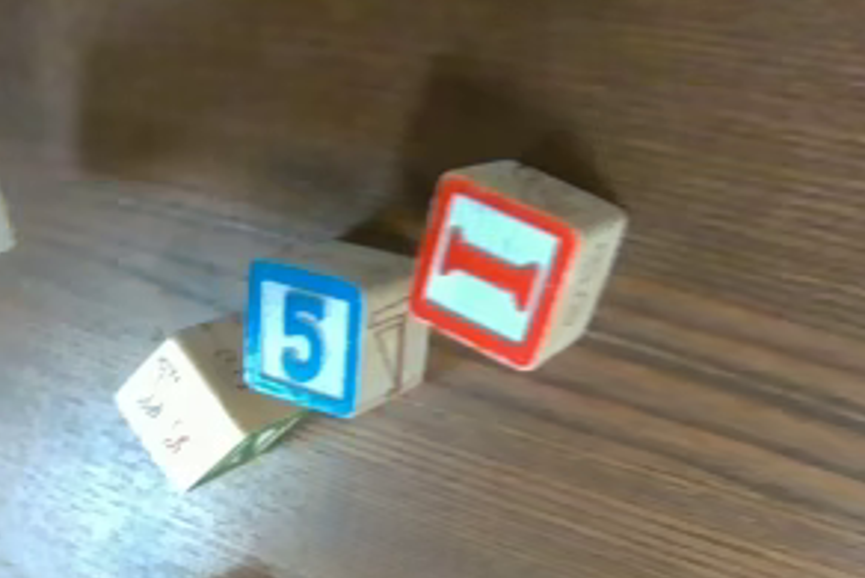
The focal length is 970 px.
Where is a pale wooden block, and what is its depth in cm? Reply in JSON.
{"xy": [205, 425], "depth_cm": 22.7}
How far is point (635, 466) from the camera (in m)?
0.21
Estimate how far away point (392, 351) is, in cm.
21.3
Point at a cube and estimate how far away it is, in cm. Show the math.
Pixel: (336, 336)
Edges: (247, 330), (425, 330)
Span in pixels = 425 − 247 = 178 px
Actual span ≈ 3.9 cm
Distance from the camera = focal length × actual span / span in pixels = 970 × 3.9 / 178 = 21.3 cm
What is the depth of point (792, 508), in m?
0.20
